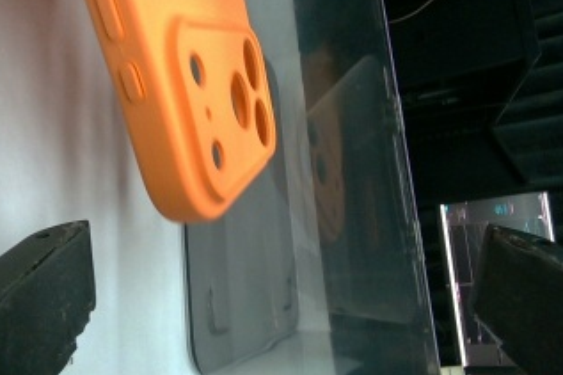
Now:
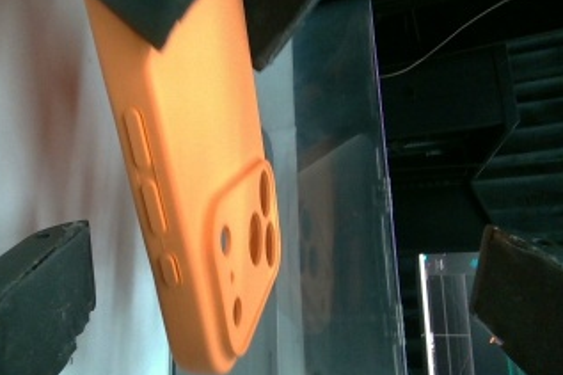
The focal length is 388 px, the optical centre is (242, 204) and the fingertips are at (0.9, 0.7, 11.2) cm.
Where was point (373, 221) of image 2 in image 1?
[385, 138]
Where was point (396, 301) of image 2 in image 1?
[414, 221]
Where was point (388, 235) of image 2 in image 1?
[401, 154]
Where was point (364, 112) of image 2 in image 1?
[368, 24]
